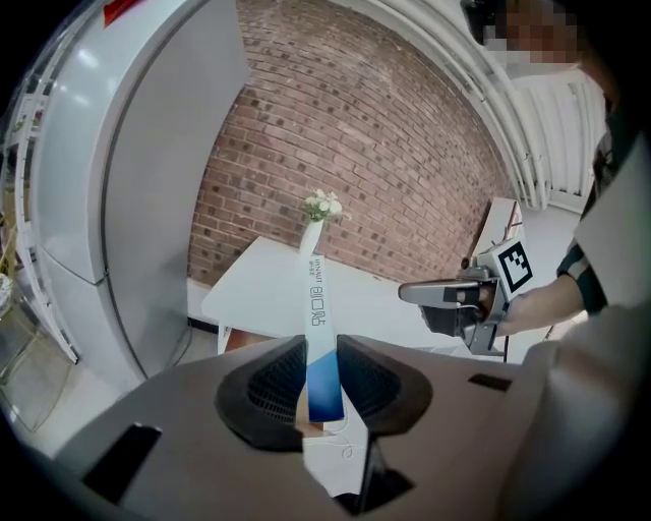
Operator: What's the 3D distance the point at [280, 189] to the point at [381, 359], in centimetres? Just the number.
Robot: 79.5
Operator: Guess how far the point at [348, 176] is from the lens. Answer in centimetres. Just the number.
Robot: 75.0
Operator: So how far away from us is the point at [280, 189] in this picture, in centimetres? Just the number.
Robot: 70.5
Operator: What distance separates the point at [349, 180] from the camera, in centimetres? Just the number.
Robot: 75.9
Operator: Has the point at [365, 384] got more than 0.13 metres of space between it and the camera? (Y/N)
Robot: N
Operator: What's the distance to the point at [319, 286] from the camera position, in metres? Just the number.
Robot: 0.128
